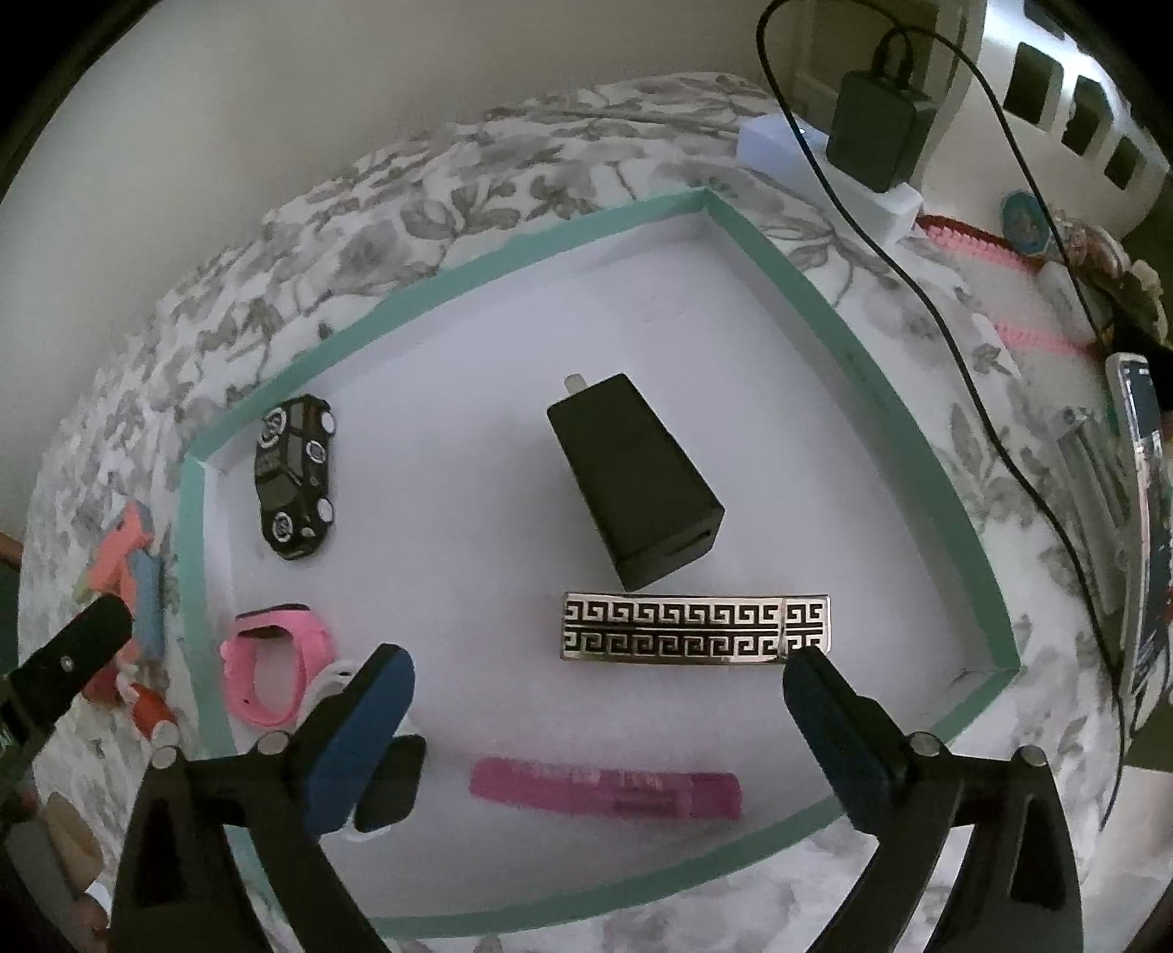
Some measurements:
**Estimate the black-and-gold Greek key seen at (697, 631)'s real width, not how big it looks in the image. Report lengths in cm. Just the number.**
2.0

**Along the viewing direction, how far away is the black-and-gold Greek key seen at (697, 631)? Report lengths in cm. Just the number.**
12.4

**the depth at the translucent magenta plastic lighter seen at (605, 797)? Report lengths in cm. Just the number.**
12.1

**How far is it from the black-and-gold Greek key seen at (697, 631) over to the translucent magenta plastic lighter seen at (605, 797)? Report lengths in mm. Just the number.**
61

